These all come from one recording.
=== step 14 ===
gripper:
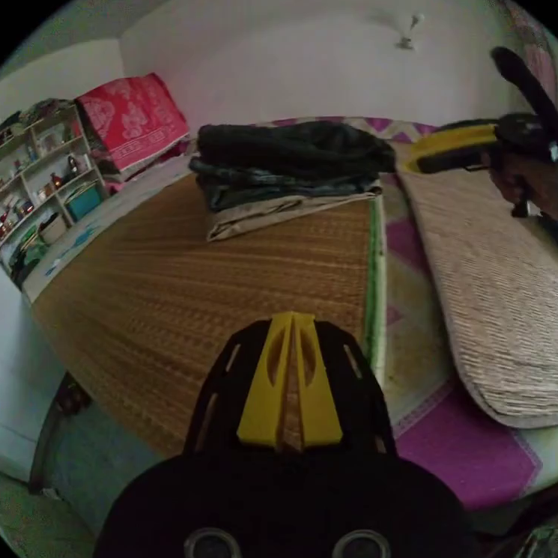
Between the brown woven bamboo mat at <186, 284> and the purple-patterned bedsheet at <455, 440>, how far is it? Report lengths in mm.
~457 millimeters
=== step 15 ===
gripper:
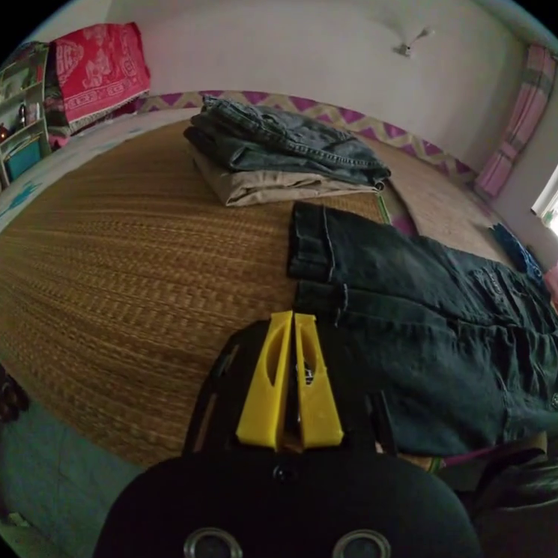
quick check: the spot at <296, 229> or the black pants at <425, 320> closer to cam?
the black pants at <425, 320>
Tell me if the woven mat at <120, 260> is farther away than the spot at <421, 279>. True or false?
false
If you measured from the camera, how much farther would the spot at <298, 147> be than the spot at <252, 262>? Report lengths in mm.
~81 millimeters
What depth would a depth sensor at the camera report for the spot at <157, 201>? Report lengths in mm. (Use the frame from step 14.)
~879 millimeters
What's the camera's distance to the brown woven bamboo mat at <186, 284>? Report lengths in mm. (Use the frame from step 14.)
~364 millimeters
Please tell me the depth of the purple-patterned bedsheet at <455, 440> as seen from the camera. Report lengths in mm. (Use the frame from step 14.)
~138 millimeters
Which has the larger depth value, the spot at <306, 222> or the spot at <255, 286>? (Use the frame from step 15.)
the spot at <306, 222>
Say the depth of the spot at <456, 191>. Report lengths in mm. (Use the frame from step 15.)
~1150 millimeters
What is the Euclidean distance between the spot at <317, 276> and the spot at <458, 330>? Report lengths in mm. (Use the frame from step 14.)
~223 millimeters
